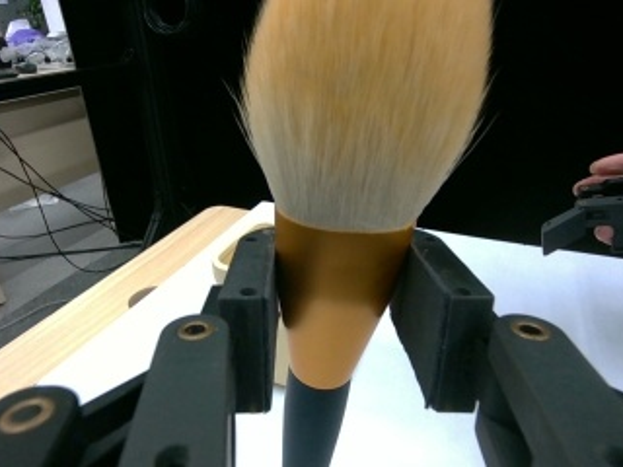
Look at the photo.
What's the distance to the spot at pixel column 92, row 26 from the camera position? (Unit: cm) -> ~122.8 cm
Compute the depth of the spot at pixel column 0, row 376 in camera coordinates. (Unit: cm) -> ~38.9 cm
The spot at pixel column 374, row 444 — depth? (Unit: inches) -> ~12.0 in
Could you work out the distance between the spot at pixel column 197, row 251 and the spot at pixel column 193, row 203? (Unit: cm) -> ~108.2 cm
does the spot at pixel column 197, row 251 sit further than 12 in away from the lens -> Yep
